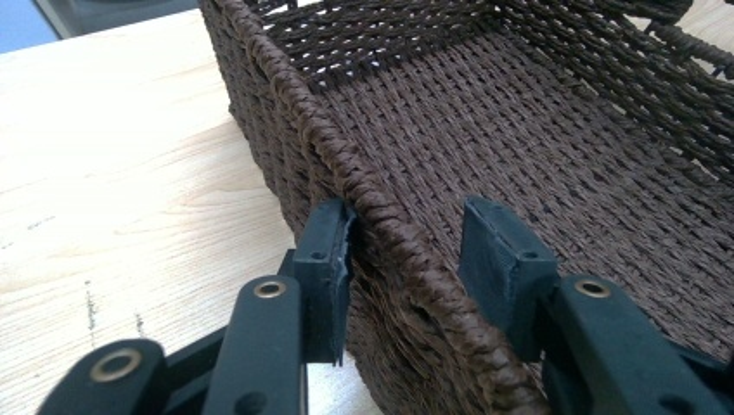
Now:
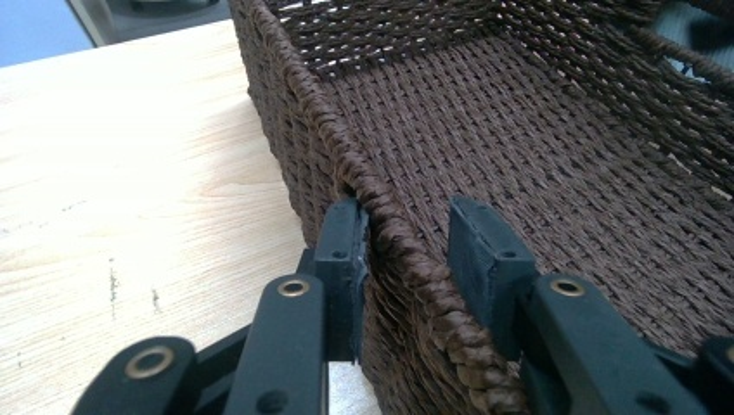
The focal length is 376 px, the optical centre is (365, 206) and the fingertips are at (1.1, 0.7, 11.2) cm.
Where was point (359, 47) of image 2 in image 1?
[350, 51]
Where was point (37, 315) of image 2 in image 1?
[6, 350]
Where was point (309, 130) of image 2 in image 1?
[299, 137]
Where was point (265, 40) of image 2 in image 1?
[249, 51]
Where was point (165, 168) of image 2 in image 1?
[142, 176]
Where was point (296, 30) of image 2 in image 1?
[282, 38]
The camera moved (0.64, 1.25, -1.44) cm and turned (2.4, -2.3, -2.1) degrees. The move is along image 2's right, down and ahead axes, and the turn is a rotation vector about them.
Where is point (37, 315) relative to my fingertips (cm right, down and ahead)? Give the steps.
Same point in image 1: (6, 350)
Lens distortion: small
Corrected for the turn = (6, 350) rotated by (-2.4, 2.3, 2.1) degrees = (23, 350)
Parallax in y = 350 - 315 = 35 px
Pixels from centre = 350 - 206 = 144 px
Depth = (focal length * move down - pixels from centre * move ahead) / parallax = (376 * 1.25 - 144 * (-1.44)) / 35 = (470 - (-207.36)) / 35 = 677.36 / 35 = 19.4 cm
Right of the camera: about -17.1 cm
Down from the camera: about 5.7 cm
Offset = (right, down, depth) - fingertips = (-17.1, 5.7, 19.4) - (1.1, 0.7, 11.2) = (-18.2, 5.0, 8.2) cm
Between the fingers? no
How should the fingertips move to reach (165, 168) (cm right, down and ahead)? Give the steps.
Same point in image 1: (142, 176)
Lens distortion: small
Corrected for the turn = (142, 176) rotated by (-2.4, 2.3, 2.1) degrees = (163, 185)
Parallax in y = 185 - 168 = 17 px
Pixels from centre = 185 - 206 = -21 px
Depth = (focal length * move down - pixels from centre * move ahead) / parallax = (376 * 1.25 - (-21) * (-1.44)) / 17 = (470 - 30.24) / 17 = 439.76 / 17 = 25.9 cm
Right of the camera = (x - centre x) * depth / focal length = (165 - 365) * 25.9 / 376 = -13.8 cm
Down from the camera = (y - centre y) * depth / focal length = (168 - 206) * 25.9 / 376 = -2.6 cm
Offset = (right, down, depth) - fingertips = (-13.8, -2.6, 25.9) - (1.1, 0.7, 11.2) = (-14.9, -3.3, 14.7) cm
Between the fingers? no
